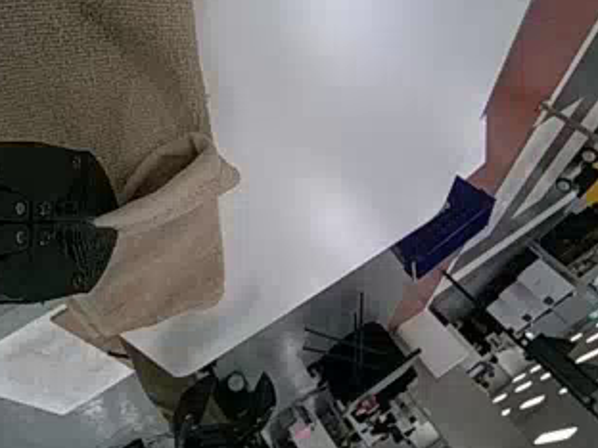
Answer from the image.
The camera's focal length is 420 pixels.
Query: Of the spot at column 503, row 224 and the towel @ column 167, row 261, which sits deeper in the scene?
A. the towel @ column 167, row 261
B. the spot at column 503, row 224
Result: B
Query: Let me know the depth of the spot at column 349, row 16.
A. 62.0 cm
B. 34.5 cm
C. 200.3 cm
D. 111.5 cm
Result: B
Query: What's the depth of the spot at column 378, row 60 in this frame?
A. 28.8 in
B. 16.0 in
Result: B
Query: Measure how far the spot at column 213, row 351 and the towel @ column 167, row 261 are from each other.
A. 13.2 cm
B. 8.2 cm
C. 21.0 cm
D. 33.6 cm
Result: D
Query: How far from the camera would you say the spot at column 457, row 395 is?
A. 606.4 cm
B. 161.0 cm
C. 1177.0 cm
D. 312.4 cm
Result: A
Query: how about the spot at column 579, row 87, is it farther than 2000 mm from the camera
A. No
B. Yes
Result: B
